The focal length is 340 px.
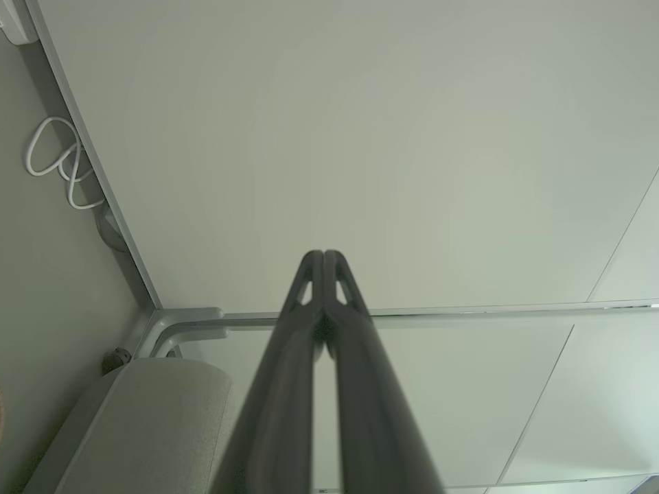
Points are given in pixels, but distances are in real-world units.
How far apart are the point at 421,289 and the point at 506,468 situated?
1115 millimetres

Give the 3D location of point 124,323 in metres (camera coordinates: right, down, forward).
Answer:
(-0.530, 0.198, 0.870)

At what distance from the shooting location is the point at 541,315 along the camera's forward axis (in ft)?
2.947

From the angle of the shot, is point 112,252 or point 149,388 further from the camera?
point 112,252

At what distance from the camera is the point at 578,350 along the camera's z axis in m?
0.970

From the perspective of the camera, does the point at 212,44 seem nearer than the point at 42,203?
Yes

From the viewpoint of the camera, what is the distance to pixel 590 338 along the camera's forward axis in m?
0.938

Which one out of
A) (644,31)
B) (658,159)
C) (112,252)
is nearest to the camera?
(644,31)

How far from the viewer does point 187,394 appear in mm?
626

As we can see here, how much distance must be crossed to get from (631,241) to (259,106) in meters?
0.900

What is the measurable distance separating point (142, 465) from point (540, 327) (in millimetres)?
975

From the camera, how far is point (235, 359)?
1042 millimetres

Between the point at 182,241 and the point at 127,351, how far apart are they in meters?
0.299

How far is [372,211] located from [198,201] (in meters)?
0.379

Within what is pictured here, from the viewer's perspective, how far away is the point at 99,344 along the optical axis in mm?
770

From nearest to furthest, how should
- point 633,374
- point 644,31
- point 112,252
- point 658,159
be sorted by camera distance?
point 644,31, point 658,159, point 112,252, point 633,374

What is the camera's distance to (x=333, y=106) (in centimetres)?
60.8

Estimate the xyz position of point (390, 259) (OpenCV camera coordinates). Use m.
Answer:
(0.148, 0.030, 0.815)

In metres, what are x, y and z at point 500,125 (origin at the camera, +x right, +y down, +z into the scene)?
(0.328, -0.232, 0.627)

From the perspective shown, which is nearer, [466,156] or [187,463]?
[187,463]

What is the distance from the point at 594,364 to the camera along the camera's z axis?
1004 millimetres

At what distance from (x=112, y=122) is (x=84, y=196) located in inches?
8.28

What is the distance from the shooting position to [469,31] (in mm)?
537
